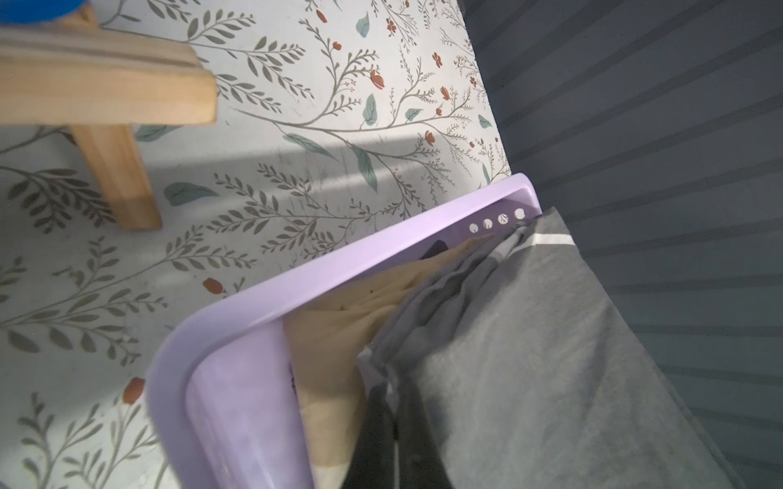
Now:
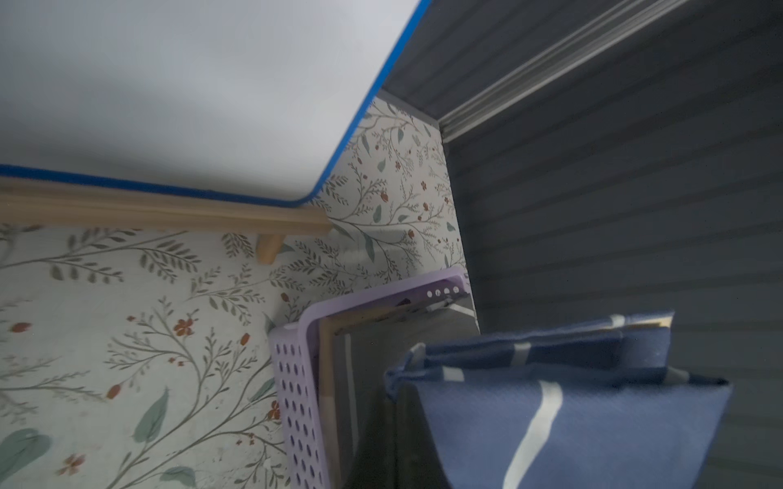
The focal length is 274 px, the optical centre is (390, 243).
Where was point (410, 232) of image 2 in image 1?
[428, 136]
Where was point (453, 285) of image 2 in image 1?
[515, 207]
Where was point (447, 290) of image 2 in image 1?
[503, 216]
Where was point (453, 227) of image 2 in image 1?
[488, 122]
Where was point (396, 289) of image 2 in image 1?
[425, 230]
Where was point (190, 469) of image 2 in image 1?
out of view
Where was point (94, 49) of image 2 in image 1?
out of view
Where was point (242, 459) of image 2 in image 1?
out of view
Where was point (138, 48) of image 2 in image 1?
out of view
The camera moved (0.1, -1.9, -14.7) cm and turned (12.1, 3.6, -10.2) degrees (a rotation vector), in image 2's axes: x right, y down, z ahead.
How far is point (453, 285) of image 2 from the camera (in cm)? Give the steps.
Match in image 1: (515, 207)
Lens distortion: small
Without the rotation = (515, 207) rotated by (-12.1, -3.6, 10.2) degrees = (494, 286)
Disparity in x = 494 - 453 = 41 px
Pixels from centre = 494 - 390 = 104 px
Depth = (focal length · move right - pixels from centre · move ahead) / disparity = (274 · 0.1 - 104 · (-14.7)) / 41 = (27.4 - (-1528.8)) / 41 = 1556.2 / 41 = 38.0 cm
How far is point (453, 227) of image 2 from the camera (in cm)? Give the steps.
Match in image 1: (488, 122)
Lens distortion: small
Without the rotation = (488, 122) rotated by (-12.1, -3.6, 10.2) degrees = (477, 203)
Disparity in x = 477 - 453 = 24 px
Pixels from centre = 477 - 390 = 87 px
Depth = (focal length · move right - pixels from centre · move ahead) / disparity = (274 · 0.1 - 87 · (-14.7)) / 24 = (27.4 - (-1278.9)) / 24 = 1306.3 / 24 = 54.4 cm
